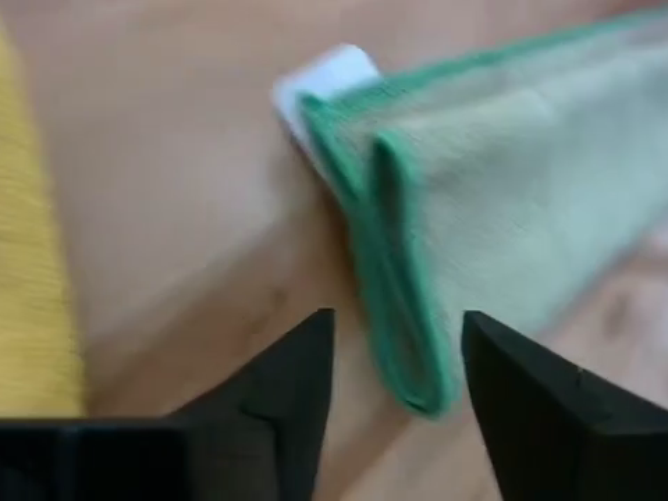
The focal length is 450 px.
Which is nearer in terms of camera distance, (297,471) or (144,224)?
(297,471)

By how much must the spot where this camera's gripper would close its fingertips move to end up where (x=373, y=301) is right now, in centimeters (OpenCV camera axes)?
(-0.6, -0.5, 2.7)

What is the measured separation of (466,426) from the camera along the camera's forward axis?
174mm

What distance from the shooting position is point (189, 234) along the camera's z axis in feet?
0.368

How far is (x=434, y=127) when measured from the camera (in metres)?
0.143

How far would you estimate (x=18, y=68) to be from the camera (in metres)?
0.093

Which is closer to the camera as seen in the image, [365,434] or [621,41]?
[365,434]

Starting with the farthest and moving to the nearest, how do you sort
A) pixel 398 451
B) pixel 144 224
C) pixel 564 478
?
pixel 398 451
pixel 144 224
pixel 564 478

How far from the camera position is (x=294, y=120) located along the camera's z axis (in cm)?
12.7

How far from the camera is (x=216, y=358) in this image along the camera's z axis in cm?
11.7

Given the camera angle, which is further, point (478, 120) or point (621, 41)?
point (621, 41)

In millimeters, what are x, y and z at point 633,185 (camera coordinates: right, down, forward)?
(163, -35, 233)

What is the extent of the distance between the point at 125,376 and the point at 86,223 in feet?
0.116

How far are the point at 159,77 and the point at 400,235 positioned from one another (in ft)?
0.241

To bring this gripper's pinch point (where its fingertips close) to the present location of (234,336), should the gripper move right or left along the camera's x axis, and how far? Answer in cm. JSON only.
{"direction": "left", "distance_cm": 4.3}

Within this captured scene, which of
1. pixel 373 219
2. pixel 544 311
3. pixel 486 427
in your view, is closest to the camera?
pixel 486 427

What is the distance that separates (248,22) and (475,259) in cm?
10.3

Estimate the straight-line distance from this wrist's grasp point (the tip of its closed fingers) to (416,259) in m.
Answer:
0.032

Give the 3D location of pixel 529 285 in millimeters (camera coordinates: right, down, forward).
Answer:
(80, 15, 180)

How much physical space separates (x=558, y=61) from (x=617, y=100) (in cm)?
4.9

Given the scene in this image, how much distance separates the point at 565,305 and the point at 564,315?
1.1cm

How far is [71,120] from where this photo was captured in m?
0.098

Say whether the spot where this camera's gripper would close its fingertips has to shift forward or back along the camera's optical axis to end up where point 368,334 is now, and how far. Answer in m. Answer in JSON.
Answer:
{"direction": "forward", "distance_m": 0.035}

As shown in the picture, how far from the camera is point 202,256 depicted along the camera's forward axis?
0.114 m

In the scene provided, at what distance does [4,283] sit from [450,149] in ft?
0.397

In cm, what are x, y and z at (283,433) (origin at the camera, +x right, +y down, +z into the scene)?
(-0.7, 2.5, 6.1)

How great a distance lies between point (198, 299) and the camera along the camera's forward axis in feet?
0.373
